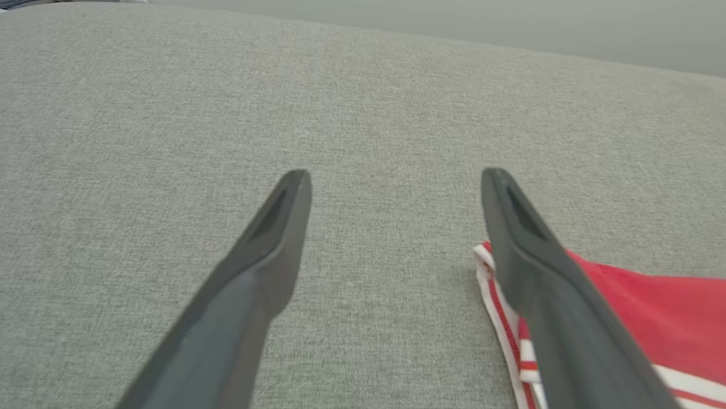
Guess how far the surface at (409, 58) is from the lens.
About 374mm
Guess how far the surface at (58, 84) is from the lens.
About 293mm
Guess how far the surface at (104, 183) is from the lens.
About 241mm
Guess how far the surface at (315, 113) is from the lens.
About 298mm
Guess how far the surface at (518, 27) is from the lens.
About 636mm
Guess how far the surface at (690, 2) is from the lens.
About 590mm
